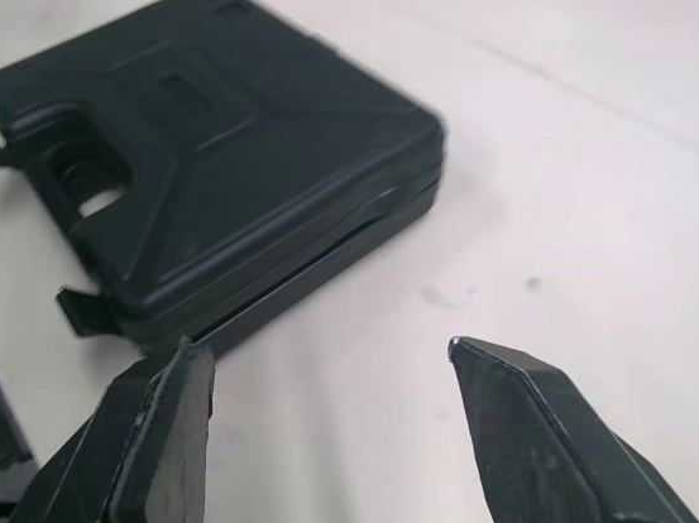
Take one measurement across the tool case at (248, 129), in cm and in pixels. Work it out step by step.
Actual size ~ 16.2 cm
Edge pixels: (65, 236), (355, 67)
Size in pixels = sqrt((355 - 65)**2 + (236 - 67)**2) = 336 px
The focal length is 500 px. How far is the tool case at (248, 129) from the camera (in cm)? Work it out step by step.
Distance = focal length * actual size / size in pixels = 500 * 16.2 / 336 = 24.1 cm
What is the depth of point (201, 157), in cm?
22.4
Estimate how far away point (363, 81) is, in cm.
24.3
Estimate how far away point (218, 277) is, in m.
0.199
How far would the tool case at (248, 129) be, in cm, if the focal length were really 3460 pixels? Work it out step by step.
Distance = focal length * actual size / size in pixels = 3460 * 16.2 / 336 = 166.8 cm
